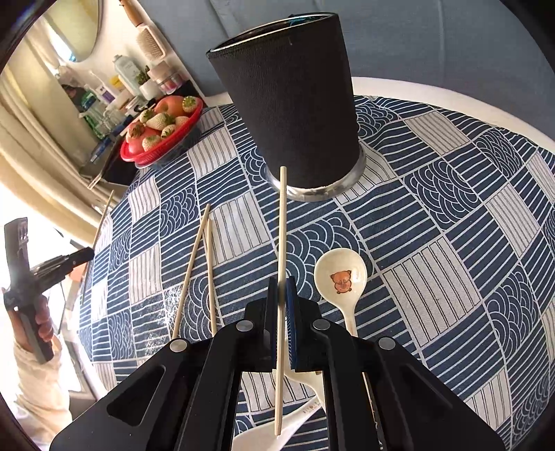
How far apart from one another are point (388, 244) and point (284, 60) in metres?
0.164

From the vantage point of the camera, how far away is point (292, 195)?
22.2 centimetres

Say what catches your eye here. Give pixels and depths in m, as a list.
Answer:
- black utensil holder [295, 115]: 0.137 m
- round table [434, 94]: 0.230 m

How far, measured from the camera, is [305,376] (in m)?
0.139

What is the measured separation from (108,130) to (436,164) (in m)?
0.971

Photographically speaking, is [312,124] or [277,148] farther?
[277,148]

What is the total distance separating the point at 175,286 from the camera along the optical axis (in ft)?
0.731

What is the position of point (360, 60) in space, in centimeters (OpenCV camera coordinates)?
(14.9, -30.2, 26.6)

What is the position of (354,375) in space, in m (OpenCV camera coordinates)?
(0.024, 0.045, 0.052)

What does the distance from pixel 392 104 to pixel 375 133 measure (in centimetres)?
7.9

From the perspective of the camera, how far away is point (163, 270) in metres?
0.239

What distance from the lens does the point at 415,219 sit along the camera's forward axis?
0.552 ft

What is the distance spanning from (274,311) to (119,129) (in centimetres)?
74.8

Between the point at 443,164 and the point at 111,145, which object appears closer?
the point at 443,164

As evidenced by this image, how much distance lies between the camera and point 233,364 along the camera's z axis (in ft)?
0.194

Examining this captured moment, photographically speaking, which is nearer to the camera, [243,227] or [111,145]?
[243,227]

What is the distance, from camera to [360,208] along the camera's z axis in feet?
0.632

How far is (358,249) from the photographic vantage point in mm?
176
